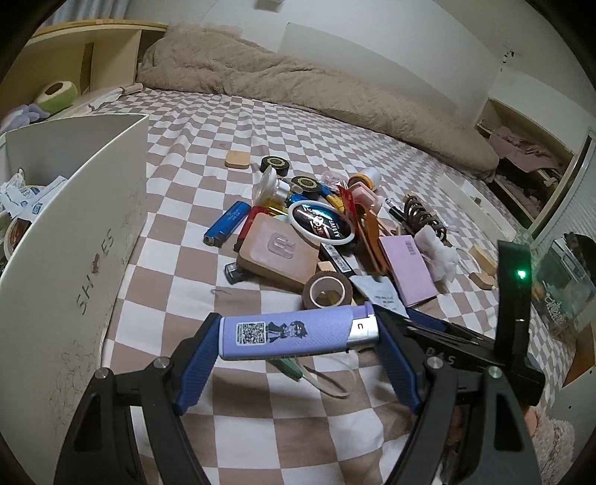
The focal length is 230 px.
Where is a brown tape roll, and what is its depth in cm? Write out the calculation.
Location: (327, 289)
Edge pixels: (302, 291), (351, 286)
Apparent span = √((351 - 302)² + (291 - 286)²) = 49 px
Actual span ≈ 4.2 cm
Depth = focal length · actual span / apparent span = 230 · 4.2 / 49 = 19.7 cm
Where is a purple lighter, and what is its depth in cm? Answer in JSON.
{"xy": [294, 329], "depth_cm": 10.1}
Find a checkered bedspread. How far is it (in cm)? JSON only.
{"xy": [238, 417], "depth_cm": 12.1}
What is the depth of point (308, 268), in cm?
22.0
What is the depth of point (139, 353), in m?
0.126
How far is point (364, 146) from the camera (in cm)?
62.2
